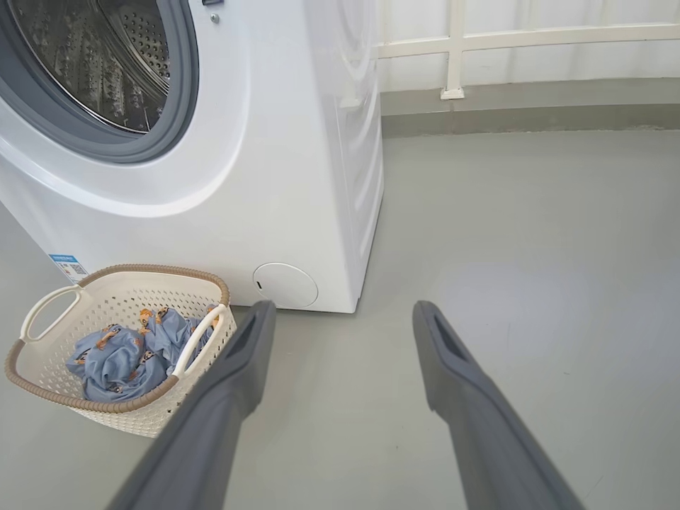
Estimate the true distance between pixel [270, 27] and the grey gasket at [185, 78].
about 12.3 cm
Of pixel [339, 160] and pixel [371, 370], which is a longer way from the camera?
pixel [371, 370]
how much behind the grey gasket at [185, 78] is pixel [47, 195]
about 14.3 cm
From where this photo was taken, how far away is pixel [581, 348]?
about 49.4 cm
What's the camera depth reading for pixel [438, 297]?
about 59.8 cm
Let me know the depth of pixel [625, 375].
about 45.7 cm
